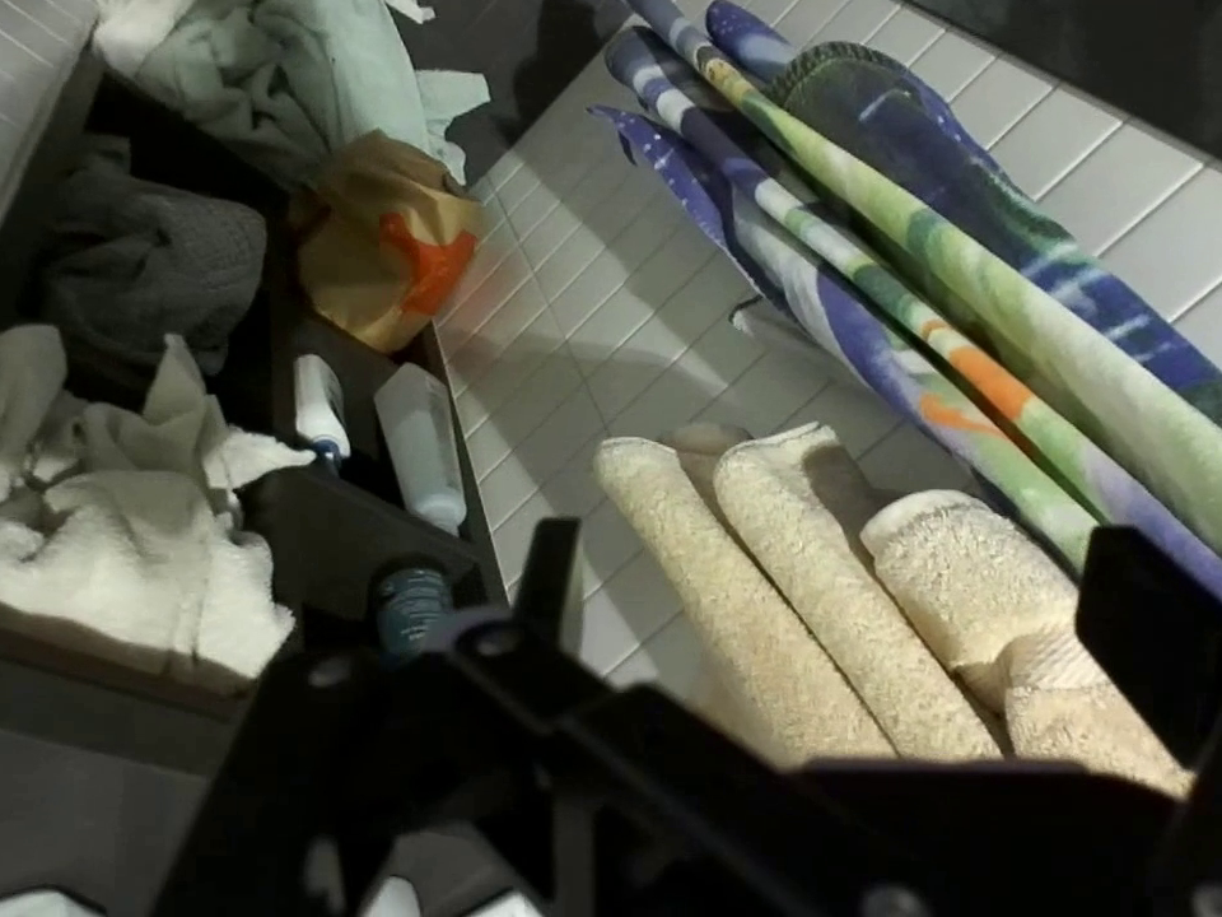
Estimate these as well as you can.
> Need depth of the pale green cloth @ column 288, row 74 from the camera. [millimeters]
Somewhere near 1104mm.
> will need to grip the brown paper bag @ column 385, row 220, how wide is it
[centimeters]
Somewhere near 19.4cm.
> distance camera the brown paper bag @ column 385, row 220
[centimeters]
The depth is 100.9cm.
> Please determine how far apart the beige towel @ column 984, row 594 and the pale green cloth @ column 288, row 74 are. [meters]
Roughly 1.048m.
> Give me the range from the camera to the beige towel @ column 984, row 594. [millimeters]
It's about 398mm away.
